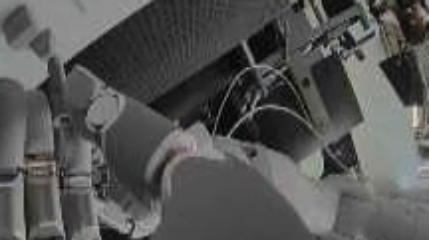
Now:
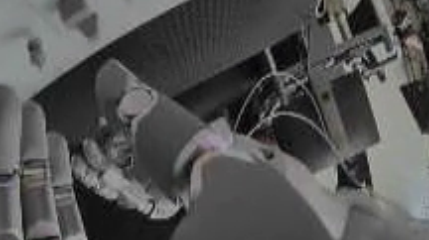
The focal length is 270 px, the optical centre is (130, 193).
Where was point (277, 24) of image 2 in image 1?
[250, 16]
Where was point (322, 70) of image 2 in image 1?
[301, 56]
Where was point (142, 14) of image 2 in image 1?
[101, 23]
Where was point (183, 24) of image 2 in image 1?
[149, 28]
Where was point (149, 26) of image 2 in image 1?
[112, 35]
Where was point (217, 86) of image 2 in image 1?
[195, 85]
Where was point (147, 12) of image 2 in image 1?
[107, 21]
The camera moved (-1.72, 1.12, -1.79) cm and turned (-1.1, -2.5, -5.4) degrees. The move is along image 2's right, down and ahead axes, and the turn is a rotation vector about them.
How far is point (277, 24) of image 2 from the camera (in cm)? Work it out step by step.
Same point in image 1: (250, 16)
Lens distortion: too large to triangulate
Depth by eye ≈ 46.0 cm
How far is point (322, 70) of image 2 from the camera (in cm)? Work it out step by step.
Same point in image 1: (301, 56)
Lens distortion: too large to triangulate
Depth by eye ≈ 97.9 cm
